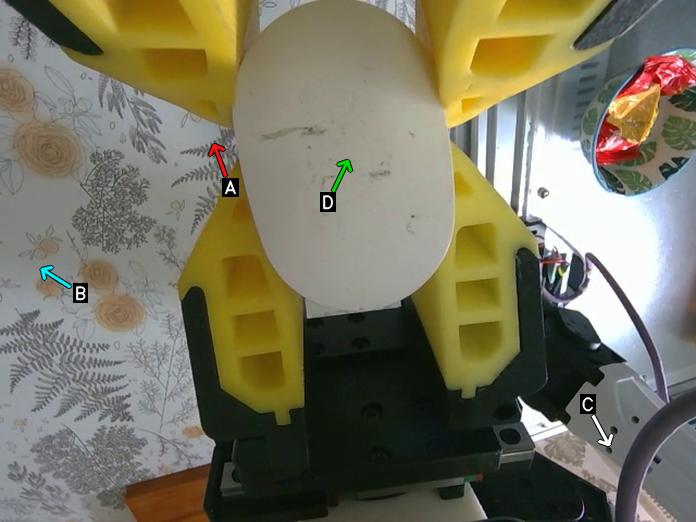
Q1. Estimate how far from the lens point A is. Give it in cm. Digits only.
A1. 32.7

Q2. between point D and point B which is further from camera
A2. point B

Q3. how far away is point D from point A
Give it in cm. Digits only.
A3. 27.8

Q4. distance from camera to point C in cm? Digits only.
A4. 33.5

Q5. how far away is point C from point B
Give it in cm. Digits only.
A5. 47.6

